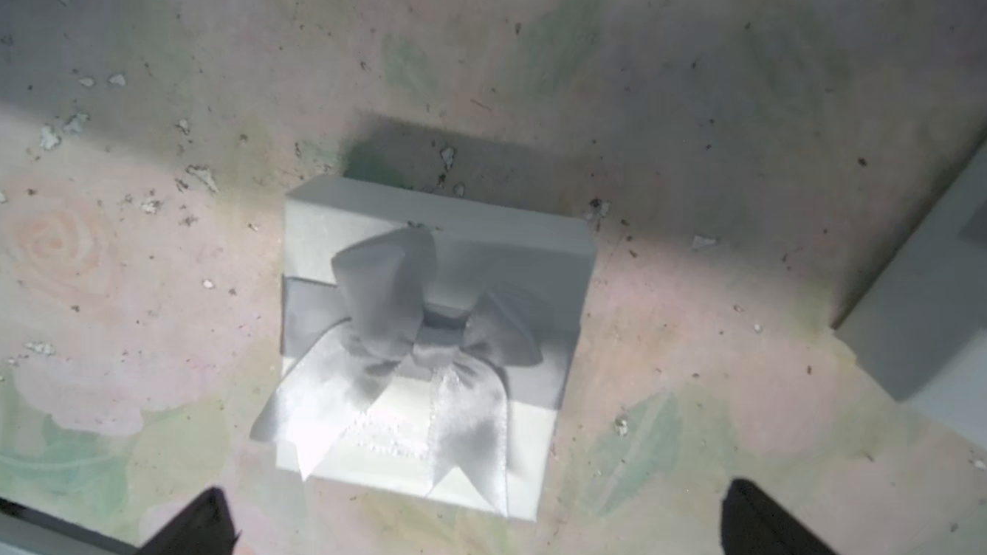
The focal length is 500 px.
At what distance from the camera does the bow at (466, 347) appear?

11.5 cm

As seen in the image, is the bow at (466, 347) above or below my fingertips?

above

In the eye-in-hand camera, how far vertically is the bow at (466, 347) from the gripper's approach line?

1.2 cm up

